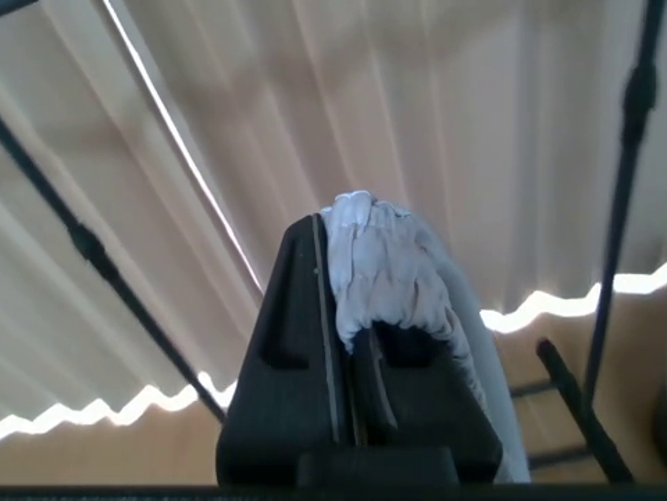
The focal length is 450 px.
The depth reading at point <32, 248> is nine hundred seventy-one millimetres.
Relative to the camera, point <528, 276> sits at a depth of one thousand two hundred ten millimetres.
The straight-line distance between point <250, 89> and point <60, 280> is six hundred sixty-seven millimetres.
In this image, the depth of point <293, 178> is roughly nine hundred thirty-one millimetres.
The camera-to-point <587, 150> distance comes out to nine hundred eighty-six millimetres.
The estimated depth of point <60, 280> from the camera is one thousand forty-six millimetres.
